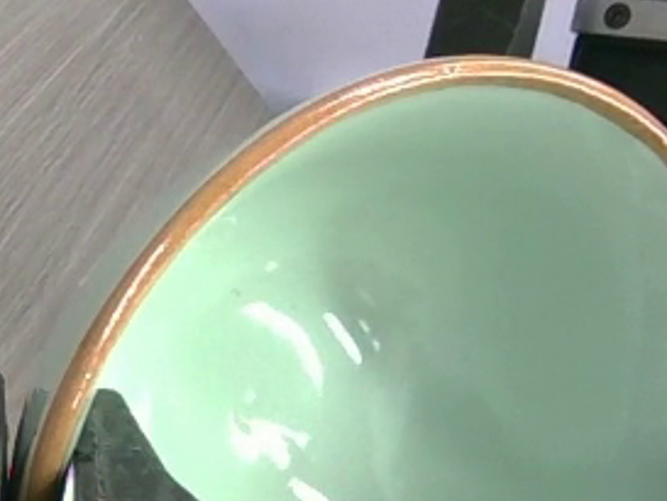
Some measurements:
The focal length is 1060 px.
Question: Calculate the distance from the spot at pixel column 10, row 235 to the spot at pixel column 355, row 10. Measure in m.
Answer: About 0.335 meters

Question: Give the depth of the spot at pixel column 355, row 10 relative to the camera. Measure in m.
Answer: About 0.740 meters

Question: I'd like the distance from the camera to the spot at pixel column 3, row 296. Measure in m.
Answer: About 0.475 meters

Question: Tell me how far into the scene the spot at pixel column 10, row 235 sits, measured from the camera. Measure in m.
Answer: About 0.493 meters

Question: Could you work out the distance between the spot at pixel column 375, row 157 and the spot at pixel column 301, row 69? Measure in m.
Answer: About 0.633 meters

Question: What is the distance between the camera and the spot at pixel column 494, row 20? Measure in m.
Answer: About 0.257 meters

Question: Say the depth of the spot at pixel column 394, row 272. Measure in m.
Answer: About 0.168 meters

